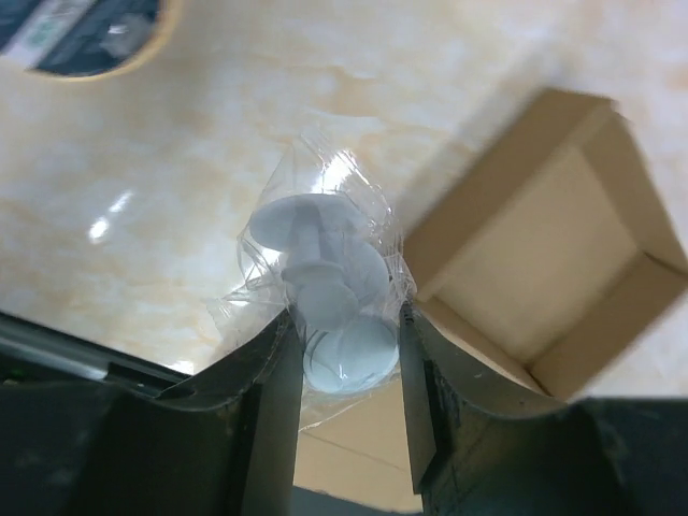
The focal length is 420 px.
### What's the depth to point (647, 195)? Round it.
Around 36 cm.

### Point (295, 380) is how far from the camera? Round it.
Point (295, 380) sits about 11 cm away.

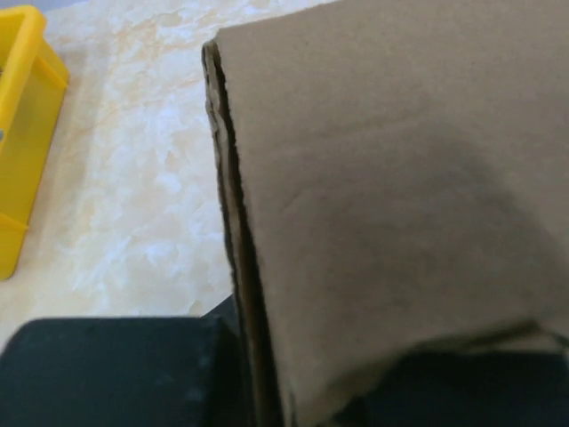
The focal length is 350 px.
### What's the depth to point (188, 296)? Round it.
Around 23 cm.

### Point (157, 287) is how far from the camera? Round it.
Point (157, 287) sits about 23 cm away.

